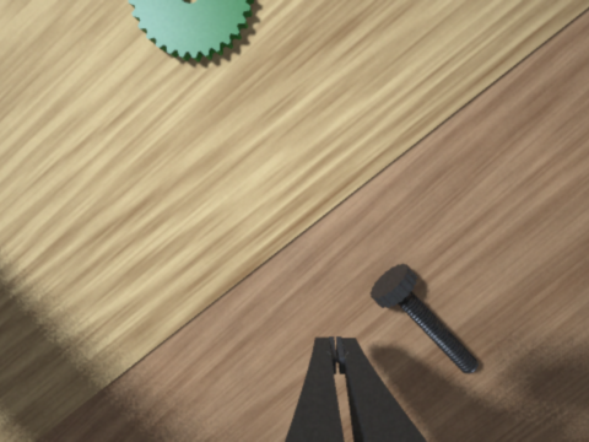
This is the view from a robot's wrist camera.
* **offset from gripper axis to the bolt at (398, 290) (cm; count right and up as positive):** (+3.1, +1.4)
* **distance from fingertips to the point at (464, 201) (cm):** 9.8
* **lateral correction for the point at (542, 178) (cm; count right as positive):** +10.5
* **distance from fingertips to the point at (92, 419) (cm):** 16.3
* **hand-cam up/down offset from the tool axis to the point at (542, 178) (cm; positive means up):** +6.5
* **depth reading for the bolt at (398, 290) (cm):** 16.3
